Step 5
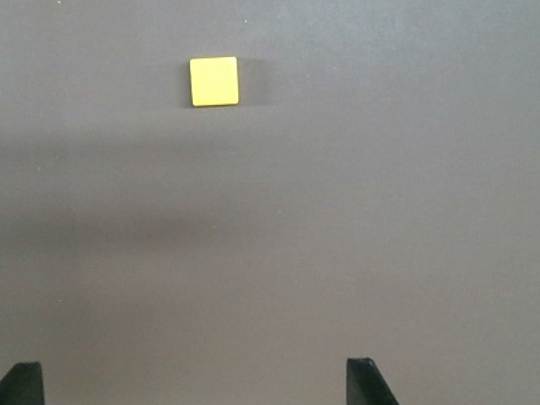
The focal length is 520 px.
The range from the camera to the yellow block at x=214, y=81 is 55.6 centimetres.
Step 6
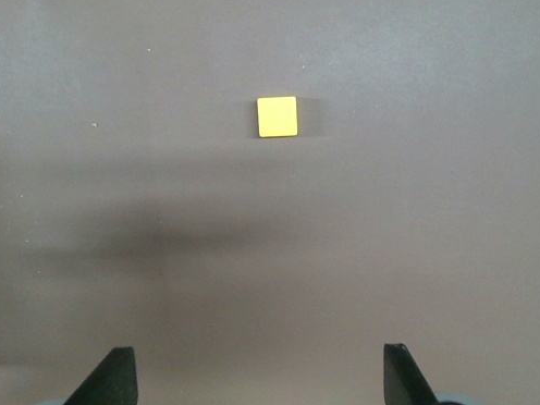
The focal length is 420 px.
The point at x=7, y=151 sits 63.8 centimetres from the camera.
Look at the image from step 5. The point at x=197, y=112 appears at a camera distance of 59.9 centimetres.
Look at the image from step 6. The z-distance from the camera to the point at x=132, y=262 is 66.3 centimetres.
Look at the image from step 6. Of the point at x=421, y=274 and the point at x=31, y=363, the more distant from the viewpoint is the point at x=31, y=363.
